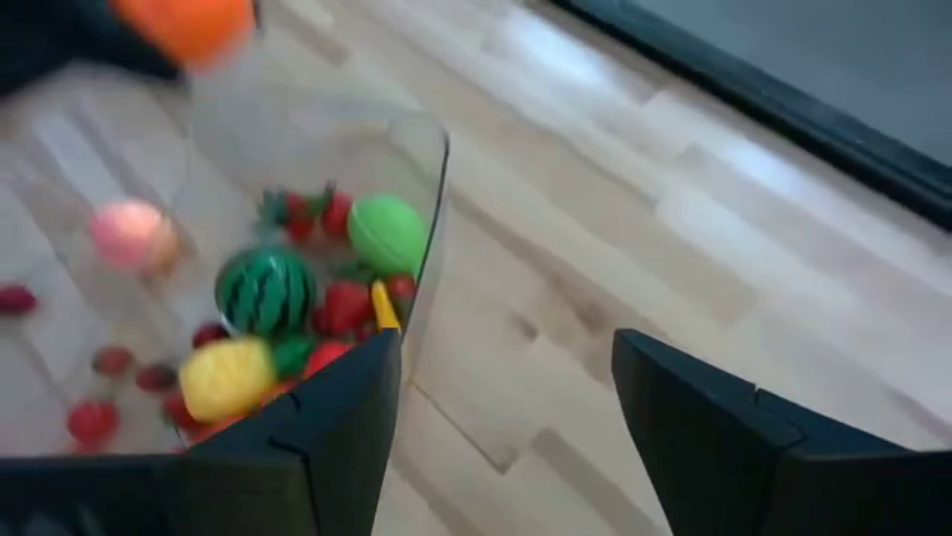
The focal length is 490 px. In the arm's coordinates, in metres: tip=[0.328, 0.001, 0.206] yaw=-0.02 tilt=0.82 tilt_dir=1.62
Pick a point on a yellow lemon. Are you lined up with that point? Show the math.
Yellow lemon: at (226, 377)
Spot straight below the gripper: (516, 446)
Offset right in the picture ≈ -0.171 m
Offset up in the picture ≈ 0.034 m
Picture right, in the arm's axes = (cos(yaw), sin(yaw)) = (cos(-0.02), sin(-0.02)) = (1.000, -0.020)
Picture up, in the arm's axes = (-sin(yaw), cos(yaw)) = (0.020, 1.000)
Move = offset right × picture right + offset up × picture up = -0.171 × (1.000, -0.020) + 0.034 × (0.020, 1.000) = (-0.170, 0.037) m
Target = tip + move = (0.328, 0.001) + (-0.170, 0.037) = (0.158, 0.038) m
Length of the move = √((-0.170)² + 0.037²) = 0.174 m
Lined up (within 0.02 m)? 0.174 ≥ 0.02, so no
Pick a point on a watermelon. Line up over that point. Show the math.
Watermelon: at (265, 285)
Spot straight below the gripper: (516, 446)
Offset right in the picture ≈ -0.154 m
Offset up in the picture ≈ 0.090 m
Picture right, in the arm's axes = (cos(yaw), sin(yaw)) = (cos(-0.02), sin(-0.02)) = (1.000, -0.020)
Picture up, in the arm's axes = (-sin(yaw), cos(yaw)) = (0.020, 1.000)
Move = offset right × picture right + offset up × picture up = -0.154 × (1.000, -0.020) + 0.090 × (0.020, 1.000) = (-0.152, 0.093) m
Target = tip + move = (0.328, 0.001) + (-0.152, 0.093) = (0.176, 0.094) m
Length of the move = √((-0.152)² + 0.093²) = 0.178 m
Lined up to begin with (within 0.02 m)? 0.178 ≥ 0.02, so no
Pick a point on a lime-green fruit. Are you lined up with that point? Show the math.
Lime-green fruit: at (384, 222)
Spot straight below the gripper: (516, 446)
Offset right in the picture ≈ -0.086 m
Offset up in the picture ≈ 0.140 m
Picture right, in the arm's axes = (cos(yaw), sin(yaw)) = (cos(-0.02), sin(-0.02)) = (1.000, -0.020)
Picture up, in the arm's axes = (-sin(yaw), cos(yaw)) = (0.020, 1.000)
Move = offset right × picture right + offset up × picture up = -0.086 × (1.000, -0.020) + 0.140 × (0.020, 1.000) = (-0.083, 0.142) m
Target = tip + move = (0.328, 0.001) + (-0.083, 0.142) = (0.245, 0.143) m
Length of the move = √((-0.083)² + 0.142²) = 0.164 m
Lined up (within 0.02 m)? 0.164 ≥ 0.02, so no
